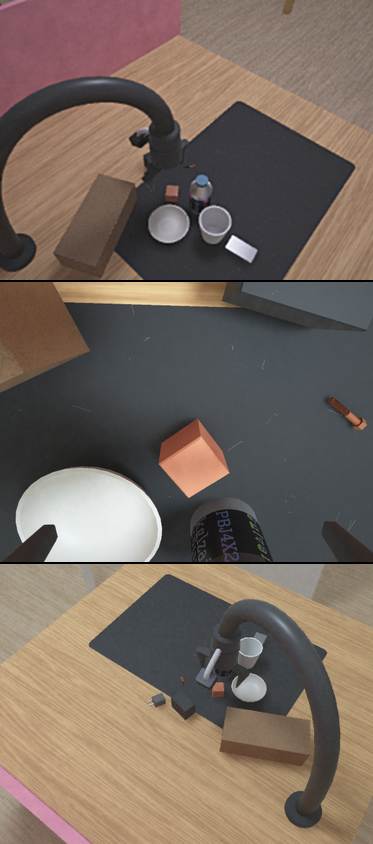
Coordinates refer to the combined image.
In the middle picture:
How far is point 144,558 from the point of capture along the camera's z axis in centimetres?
20.4

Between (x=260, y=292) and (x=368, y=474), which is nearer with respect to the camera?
(x=260, y=292)

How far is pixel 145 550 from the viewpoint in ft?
0.68

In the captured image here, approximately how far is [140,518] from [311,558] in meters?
0.16

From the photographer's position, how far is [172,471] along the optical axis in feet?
0.55

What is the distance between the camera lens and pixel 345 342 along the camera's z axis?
0.564 ft

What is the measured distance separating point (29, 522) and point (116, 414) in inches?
4.15

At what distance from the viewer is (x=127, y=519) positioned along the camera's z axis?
215mm

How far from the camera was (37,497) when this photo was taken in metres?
0.19

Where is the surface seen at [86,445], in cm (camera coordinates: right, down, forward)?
(-7.5, 1.7, 19.4)

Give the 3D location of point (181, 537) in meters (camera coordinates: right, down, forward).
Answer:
(-0.005, 0.101, 0.229)

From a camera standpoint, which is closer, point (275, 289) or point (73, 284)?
point (275, 289)

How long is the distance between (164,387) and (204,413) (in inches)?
1.36

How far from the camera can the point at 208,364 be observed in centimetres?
17.5

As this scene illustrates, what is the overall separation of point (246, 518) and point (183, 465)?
72 millimetres

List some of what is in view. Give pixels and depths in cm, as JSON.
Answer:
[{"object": "bowl", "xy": [91, 516], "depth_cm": 21.3}, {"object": "block", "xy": [192, 459], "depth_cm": 16.3}, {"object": "bolt", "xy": [348, 414], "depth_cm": 18.4}]

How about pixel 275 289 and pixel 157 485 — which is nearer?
pixel 275 289

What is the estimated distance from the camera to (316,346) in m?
0.17
